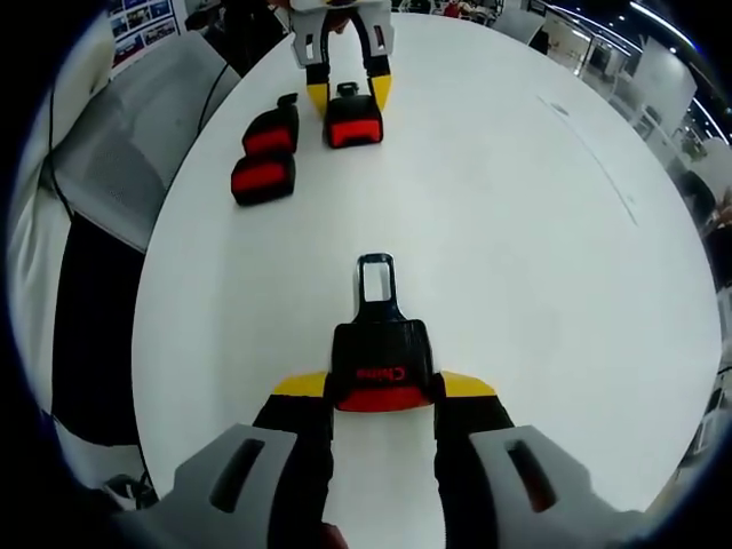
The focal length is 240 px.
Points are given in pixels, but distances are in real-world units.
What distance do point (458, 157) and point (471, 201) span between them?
0.059 m

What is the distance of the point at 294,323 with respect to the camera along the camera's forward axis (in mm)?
143

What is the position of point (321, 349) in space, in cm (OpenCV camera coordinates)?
(-3.0, 4.6, 13.6)

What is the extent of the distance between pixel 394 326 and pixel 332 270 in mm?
59

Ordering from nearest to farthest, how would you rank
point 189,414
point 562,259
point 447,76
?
point 189,414
point 562,259
point 447,76

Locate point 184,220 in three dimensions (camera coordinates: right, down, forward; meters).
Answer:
(-0.183, -0.051, 0.181)

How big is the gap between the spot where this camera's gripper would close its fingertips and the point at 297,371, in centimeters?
4.8

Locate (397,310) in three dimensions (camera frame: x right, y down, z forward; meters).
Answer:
(0.014, 0.022, 0.137)

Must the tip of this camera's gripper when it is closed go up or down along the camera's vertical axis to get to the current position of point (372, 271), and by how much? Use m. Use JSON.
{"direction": "up", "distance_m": 0.062}

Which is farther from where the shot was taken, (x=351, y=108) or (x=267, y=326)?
(x=351, y=108)

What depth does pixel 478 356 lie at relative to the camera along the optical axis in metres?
0.133

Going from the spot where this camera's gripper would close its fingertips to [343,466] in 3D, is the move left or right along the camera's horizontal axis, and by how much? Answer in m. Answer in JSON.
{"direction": "left", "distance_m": 0.020}

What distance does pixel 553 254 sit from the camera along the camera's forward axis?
0.532 feet

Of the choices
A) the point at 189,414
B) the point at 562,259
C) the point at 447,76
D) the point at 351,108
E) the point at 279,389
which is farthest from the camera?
the point at 447,76

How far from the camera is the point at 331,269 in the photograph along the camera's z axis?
158mm

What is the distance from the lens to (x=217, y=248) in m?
0.166

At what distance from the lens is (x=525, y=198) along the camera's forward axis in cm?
18.7

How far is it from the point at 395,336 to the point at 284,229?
0.114 metres

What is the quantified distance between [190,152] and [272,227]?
0.226 meters

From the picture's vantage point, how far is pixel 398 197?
0.183 m

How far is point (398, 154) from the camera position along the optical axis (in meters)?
0.205

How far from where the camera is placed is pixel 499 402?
7.5 cm

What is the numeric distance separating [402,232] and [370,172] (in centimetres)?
6.7

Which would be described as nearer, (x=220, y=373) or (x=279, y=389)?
(x=279, y=389)

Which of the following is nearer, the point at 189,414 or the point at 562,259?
the point at 189,414

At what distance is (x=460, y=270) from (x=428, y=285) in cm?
2.6

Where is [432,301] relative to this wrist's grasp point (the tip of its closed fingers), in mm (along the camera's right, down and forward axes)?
(34, -43, 22)
